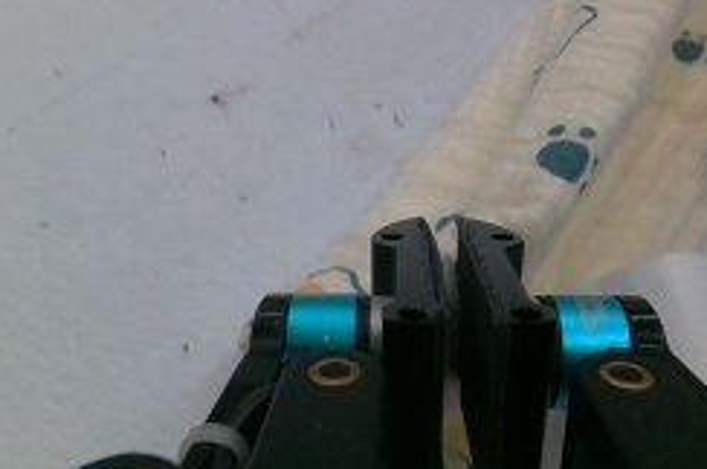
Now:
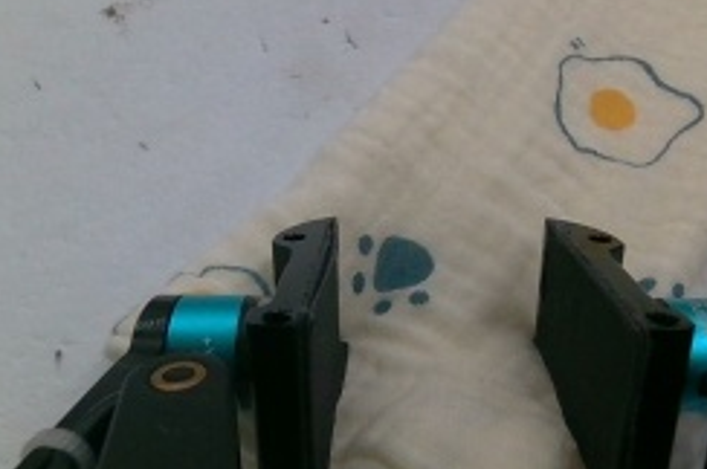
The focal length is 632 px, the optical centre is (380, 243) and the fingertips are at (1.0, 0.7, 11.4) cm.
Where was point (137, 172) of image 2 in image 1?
[238, 218]
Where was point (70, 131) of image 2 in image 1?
[188, 187]
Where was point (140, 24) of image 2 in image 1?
[238, 108]
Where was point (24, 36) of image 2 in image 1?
[152, 116]
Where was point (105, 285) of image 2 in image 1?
[217, 298]
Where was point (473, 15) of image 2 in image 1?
[481, 92]
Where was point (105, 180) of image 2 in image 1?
[215, 224]
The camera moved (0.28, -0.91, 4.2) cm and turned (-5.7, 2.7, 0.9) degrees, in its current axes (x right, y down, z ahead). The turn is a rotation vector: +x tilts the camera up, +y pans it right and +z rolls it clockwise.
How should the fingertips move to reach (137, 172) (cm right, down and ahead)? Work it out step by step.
Same point in image 1: (238, 218)
Lens distortion: small
Without the rotation = (238, 218) rotated by (5.7, -2.7, -0.9) degrees = (204, 156)
Parallax in x = 204 - 137 = 67 px
Pixels from centre = 204 - 380 = -176 px
Depth = (focal length · move right - pixels from centre · move ahead) / parallax = (632 · 0.28 - (-176) · 4.2) / 67 = (176.96 - (-739.2)) / 67 = 916.16 / 67 = 13.7 cm
Right of the camera = (x - centre x) · depth / focal length = (137 - 380) · 13.7 / 632 = -5.3 cm
Down from the camera = (y - centre y) · depth / focal length = (172 - 243) · 13.7 / 632 = -1.5 cm
Offset = (right, down, depth) - fingertips = (-5.3, -1.5, 13.7) - (1.0, 0.7, 11.4) = (-6.3, -2.2, 2.3) cm
Would closing now pinch that exact spot? no
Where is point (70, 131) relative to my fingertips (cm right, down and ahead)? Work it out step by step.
Same point in image 1: (188, 187)
Lens distortion: small
Without the rotation = (188, 187) rotated by (5.7, -2.7, -0.9) degrees = (151, 125)
Parallax in x = 151 - 70 = 81 px
Pixels from centre = 151 - 380 = -229 px
Depth = (focal length · move right - pixels from centre · move ahead) / parallax = (632 · 0.28 - (-229) · 4.2) / 81 = (176.96 - (-961.8)) / 81 = 1138.76 / 81 = 14.1 cm
Right of the camera = (x - centre x) · depth / focal length = (70 - 380) · 14.1 / 632 = -6.9 cm
Down from the camera = (y - centre y) · depth / focal length = (131 - 243) · 14.1 / 632 = -2.5 cm
Offset = (right, down, depth) - fingertips = (-6.9, -2.5, 14.1) - (1.0, 0.7, 11.4) = (-7.9, -3.2, 2.7) cm
Would closing now pinch that exact spot? no
